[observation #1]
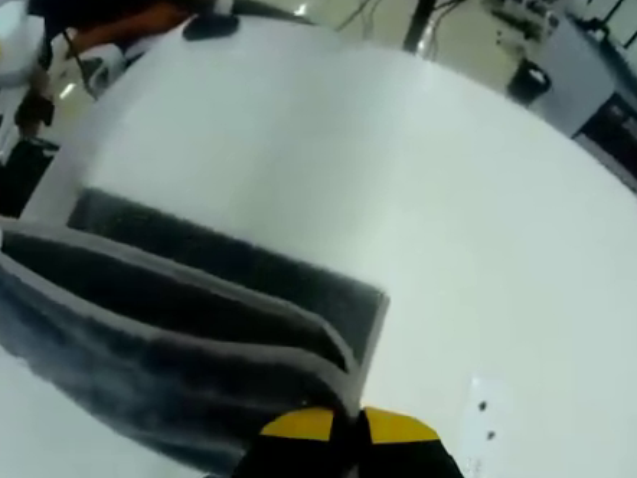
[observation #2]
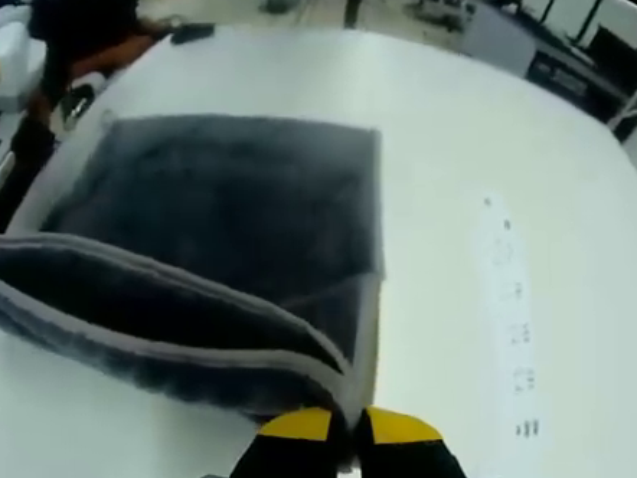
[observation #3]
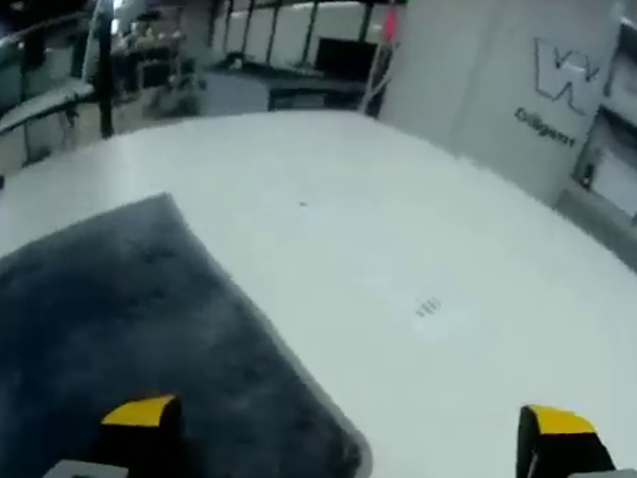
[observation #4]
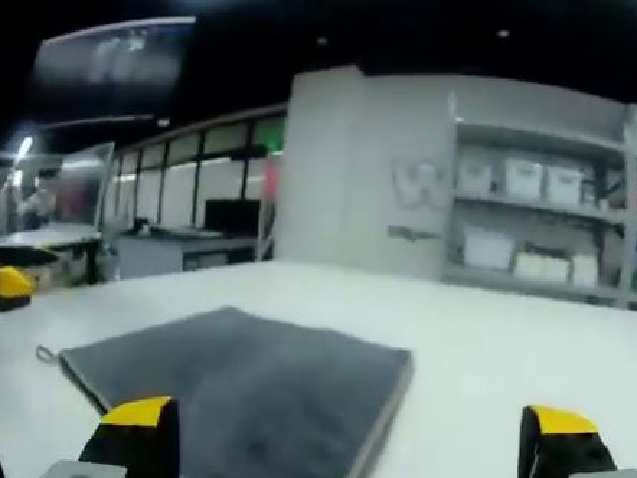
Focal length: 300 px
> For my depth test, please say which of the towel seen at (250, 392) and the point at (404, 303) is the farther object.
The point at (404, 303)
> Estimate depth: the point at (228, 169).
About 4176 millimeters
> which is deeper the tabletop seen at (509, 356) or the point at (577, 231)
The point at (577, 231)
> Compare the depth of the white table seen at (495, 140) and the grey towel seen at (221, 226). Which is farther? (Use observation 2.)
The white table
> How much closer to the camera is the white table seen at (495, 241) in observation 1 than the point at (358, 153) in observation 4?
2667 millimeters
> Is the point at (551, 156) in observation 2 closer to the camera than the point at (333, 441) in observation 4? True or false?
False
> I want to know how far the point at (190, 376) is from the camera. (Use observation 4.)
About 290 millimeters
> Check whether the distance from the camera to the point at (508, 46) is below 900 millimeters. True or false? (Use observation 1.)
False
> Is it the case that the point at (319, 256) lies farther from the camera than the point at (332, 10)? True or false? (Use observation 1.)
False
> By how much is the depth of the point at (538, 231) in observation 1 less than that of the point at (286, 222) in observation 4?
2754 millimeters
